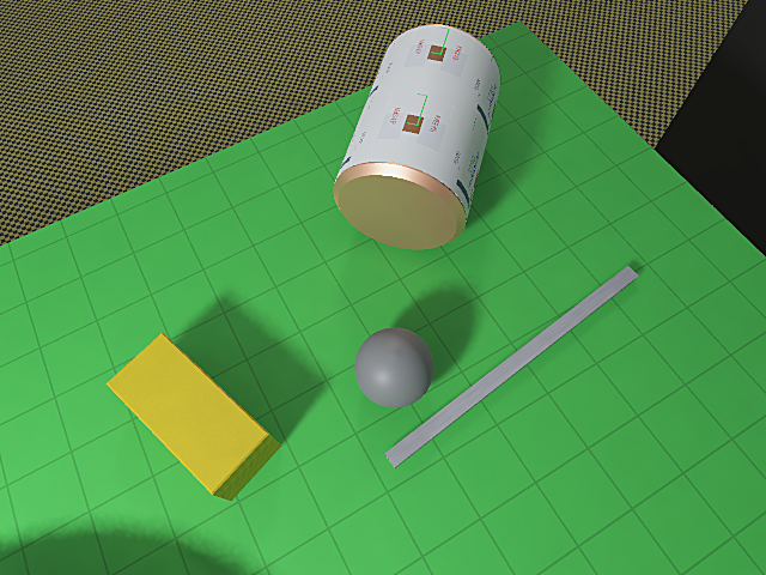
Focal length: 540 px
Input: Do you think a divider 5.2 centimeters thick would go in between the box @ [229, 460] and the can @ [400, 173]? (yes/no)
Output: yes
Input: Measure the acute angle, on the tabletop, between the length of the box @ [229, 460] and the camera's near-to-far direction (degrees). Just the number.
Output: 47
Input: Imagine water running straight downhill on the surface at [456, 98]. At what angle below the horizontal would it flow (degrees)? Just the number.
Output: 28
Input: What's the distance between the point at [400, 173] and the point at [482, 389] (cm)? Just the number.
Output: 11.8
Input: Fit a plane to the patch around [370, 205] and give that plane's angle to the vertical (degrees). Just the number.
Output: 0
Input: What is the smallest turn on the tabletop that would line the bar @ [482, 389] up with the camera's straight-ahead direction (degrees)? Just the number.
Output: 56
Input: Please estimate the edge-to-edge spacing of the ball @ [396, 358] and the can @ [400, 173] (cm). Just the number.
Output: 5.7
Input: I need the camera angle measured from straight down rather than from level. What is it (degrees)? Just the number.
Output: 27
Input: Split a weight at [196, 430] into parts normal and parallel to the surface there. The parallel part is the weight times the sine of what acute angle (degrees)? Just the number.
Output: 0
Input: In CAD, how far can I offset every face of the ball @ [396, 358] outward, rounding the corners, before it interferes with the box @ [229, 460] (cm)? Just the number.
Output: 4.7
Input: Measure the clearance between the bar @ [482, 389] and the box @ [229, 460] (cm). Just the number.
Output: 5.2
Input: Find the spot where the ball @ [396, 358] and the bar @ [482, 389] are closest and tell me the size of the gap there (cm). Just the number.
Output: 1.2
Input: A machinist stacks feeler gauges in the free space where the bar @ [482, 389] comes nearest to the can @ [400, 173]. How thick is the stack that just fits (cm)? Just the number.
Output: 6.9
